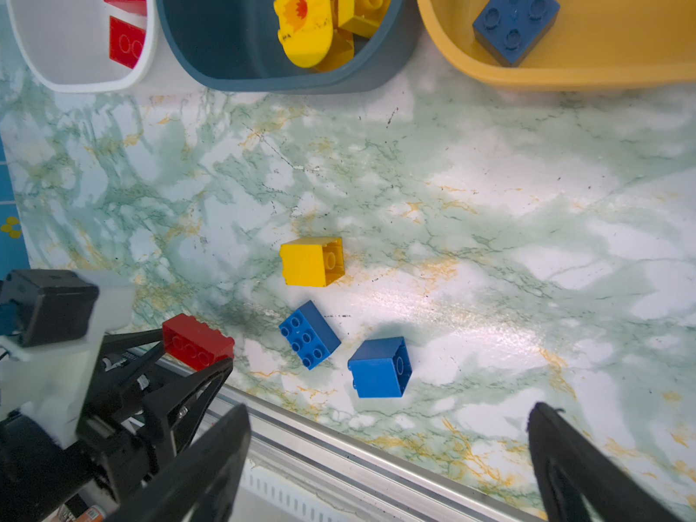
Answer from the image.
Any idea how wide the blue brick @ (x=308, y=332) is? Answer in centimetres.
approx. 3.7 centimetres

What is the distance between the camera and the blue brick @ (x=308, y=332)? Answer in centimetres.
approx. 25.5 centimetres

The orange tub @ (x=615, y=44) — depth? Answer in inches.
approx. 6.3 inches

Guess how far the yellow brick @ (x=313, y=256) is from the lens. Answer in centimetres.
approx. 22.4 centimetres

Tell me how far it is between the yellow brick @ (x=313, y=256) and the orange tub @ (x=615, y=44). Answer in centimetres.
approx. 22.1 centimetres

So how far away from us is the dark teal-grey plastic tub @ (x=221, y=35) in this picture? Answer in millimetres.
approx. 211 millimetres

